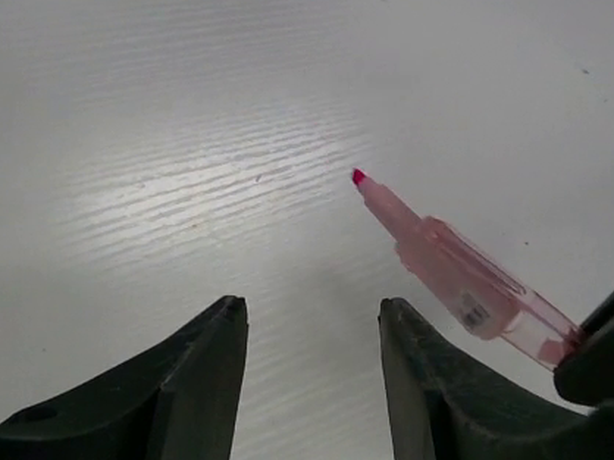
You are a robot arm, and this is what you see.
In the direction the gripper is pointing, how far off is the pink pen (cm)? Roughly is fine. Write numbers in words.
Three centimetres
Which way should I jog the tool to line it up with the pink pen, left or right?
Right
